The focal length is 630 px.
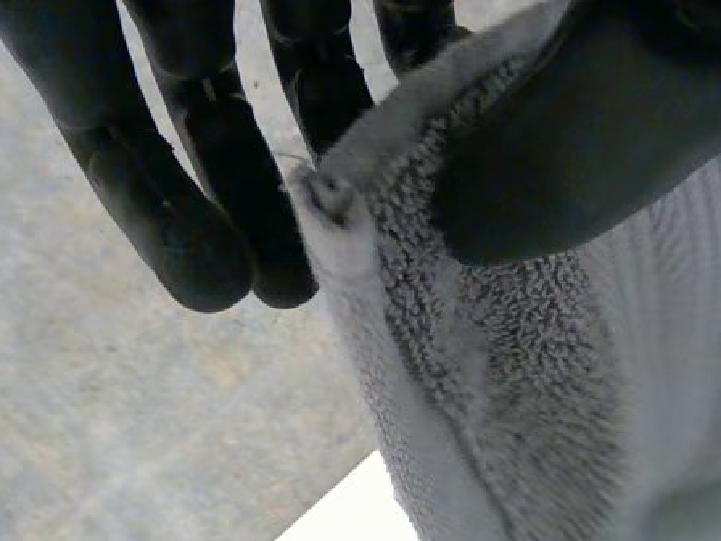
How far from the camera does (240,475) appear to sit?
1.803 ft

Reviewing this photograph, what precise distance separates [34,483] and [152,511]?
9.5cm

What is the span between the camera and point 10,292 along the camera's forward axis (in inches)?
19.98

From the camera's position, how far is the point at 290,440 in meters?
0.560

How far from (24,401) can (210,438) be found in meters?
0.149

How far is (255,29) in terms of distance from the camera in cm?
55.3

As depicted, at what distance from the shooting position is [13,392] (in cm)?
50.7

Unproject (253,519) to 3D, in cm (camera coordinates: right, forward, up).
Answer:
(-9.5, 55.2, -22.2)

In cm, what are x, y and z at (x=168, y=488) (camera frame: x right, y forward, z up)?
(-16.5, 53.5, -18.7)

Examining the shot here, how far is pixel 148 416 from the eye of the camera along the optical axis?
532mm

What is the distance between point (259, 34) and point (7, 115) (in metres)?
0.211

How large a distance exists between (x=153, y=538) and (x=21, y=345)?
0.639ft

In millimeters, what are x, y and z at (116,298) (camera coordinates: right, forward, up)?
(-200, 526, -24)

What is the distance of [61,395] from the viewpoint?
0.516 m

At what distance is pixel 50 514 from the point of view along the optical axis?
0.513 metres

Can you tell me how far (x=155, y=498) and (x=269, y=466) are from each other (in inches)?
3.90

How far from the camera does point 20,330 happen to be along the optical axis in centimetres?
50.9

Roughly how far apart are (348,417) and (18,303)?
28.9 centimetres
